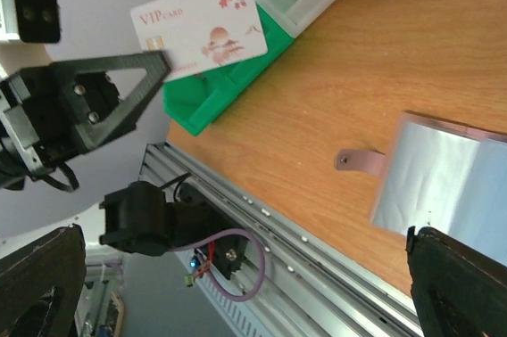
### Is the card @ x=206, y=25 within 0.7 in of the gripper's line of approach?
no

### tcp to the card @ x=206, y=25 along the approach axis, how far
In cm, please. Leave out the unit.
16.5

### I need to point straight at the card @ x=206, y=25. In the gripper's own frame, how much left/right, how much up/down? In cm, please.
2.6 to the left, then 2.8 up

